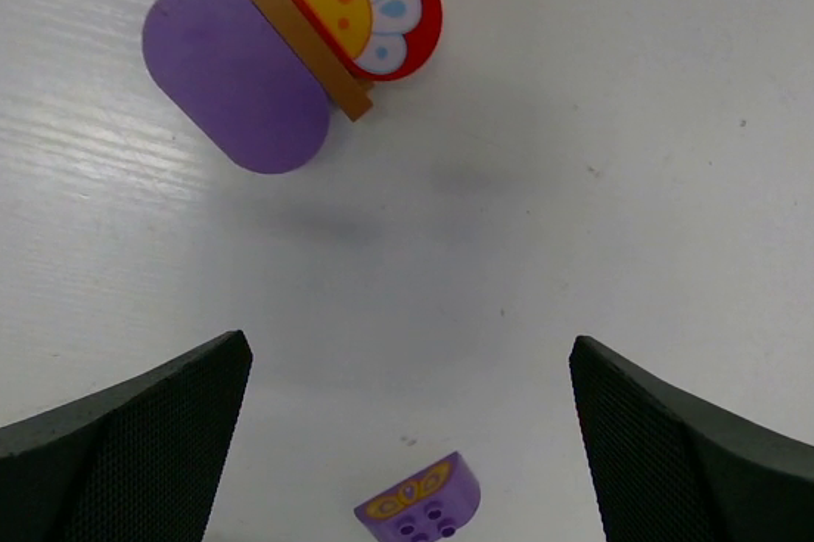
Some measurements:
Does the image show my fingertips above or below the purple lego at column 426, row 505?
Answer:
Above
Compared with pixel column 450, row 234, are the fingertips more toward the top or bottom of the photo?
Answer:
Bottom
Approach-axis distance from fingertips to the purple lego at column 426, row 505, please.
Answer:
Approximately 0.5 inches
